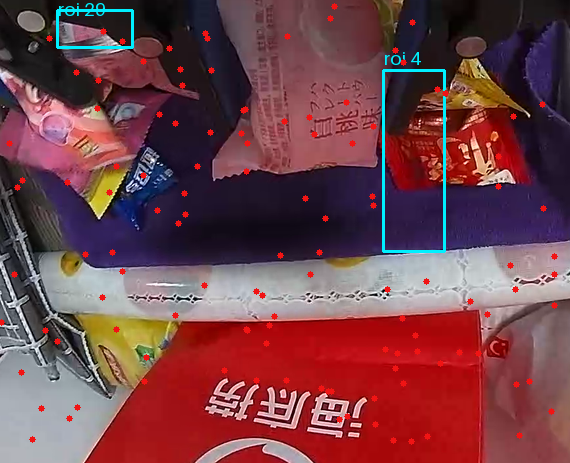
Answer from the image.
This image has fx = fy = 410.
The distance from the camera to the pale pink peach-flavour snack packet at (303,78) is 4.0 in.
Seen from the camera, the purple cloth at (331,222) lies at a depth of 8.6 in.
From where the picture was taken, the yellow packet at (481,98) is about 4.8 in away.
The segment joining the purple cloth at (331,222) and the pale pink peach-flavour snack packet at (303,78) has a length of 4.9 in.
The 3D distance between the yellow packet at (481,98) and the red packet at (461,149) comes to 1.5 in.
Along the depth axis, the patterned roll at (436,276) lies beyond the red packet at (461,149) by 1.2 in.
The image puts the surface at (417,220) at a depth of 7.7 in.
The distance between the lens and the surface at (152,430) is 8.7 in.
